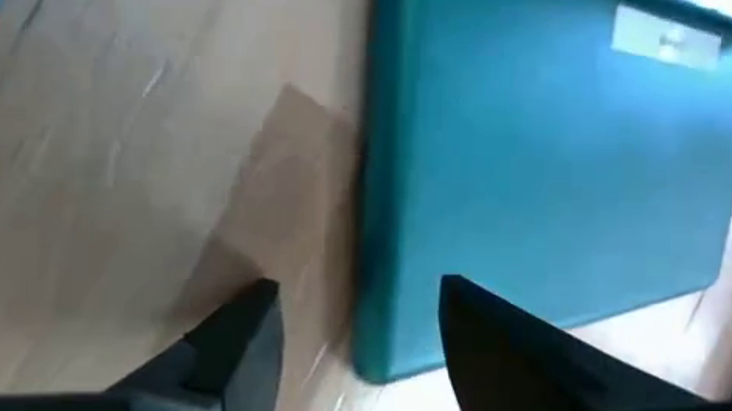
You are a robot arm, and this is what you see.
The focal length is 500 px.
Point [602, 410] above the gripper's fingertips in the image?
No
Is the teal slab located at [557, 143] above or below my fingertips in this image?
Above
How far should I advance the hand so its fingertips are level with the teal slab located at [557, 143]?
0.041m
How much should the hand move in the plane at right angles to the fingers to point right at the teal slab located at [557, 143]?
Right: 0.054m, up: 0.024m
